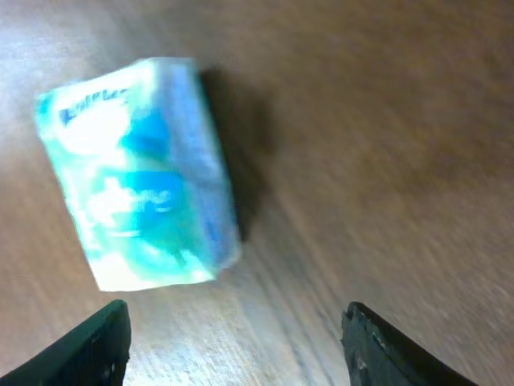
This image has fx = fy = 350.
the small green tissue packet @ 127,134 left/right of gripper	left
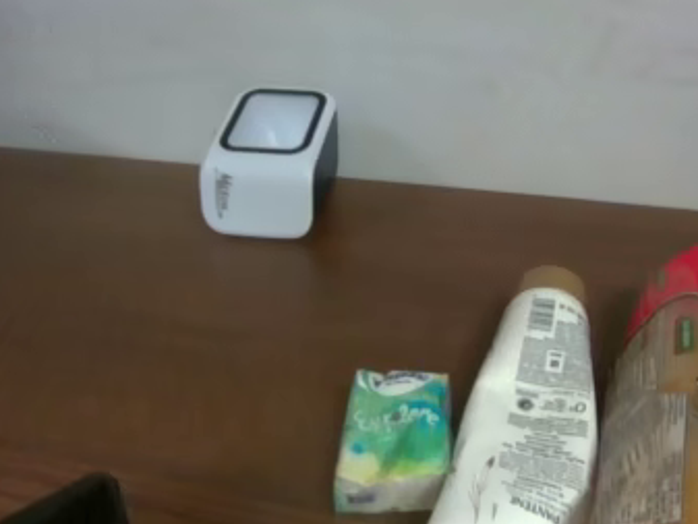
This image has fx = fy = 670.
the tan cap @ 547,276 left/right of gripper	right
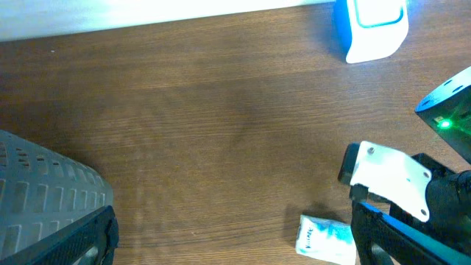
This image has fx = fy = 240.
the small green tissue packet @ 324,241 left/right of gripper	right
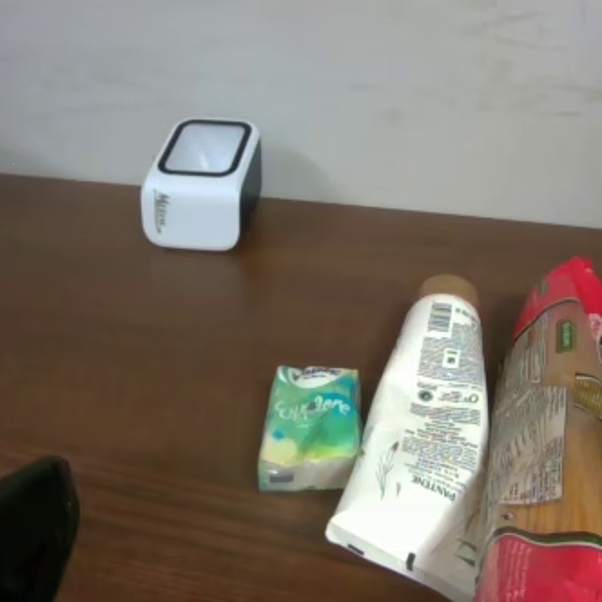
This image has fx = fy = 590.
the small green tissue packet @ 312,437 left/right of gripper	left
